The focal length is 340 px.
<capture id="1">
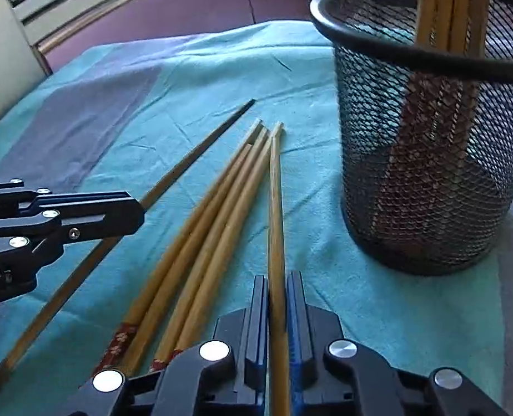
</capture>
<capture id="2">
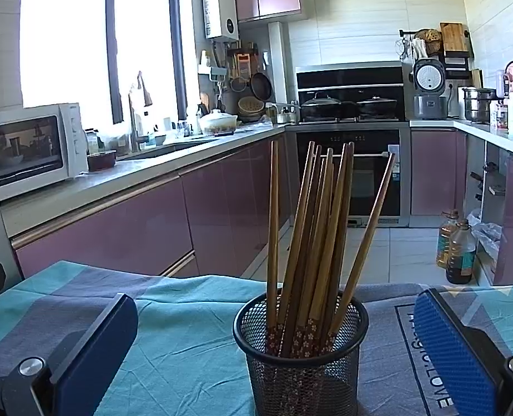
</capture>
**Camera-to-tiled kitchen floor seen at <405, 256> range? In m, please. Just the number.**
1.873

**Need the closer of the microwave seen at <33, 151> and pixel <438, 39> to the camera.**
microwave seen at <33, 151>

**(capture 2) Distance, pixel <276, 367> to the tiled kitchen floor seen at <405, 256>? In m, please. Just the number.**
1.920

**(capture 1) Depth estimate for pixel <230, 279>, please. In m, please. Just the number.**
0.137

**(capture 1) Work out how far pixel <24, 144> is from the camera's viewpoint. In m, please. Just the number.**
0.272

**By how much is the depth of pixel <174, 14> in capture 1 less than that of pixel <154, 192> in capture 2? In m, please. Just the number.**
0.315

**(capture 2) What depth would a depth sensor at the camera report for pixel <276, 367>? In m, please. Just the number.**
0.174

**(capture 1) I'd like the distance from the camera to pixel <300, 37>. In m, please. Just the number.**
0.256

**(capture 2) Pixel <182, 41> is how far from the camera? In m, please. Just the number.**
2.200

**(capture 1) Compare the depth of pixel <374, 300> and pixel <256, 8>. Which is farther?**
pixel <256, 8>

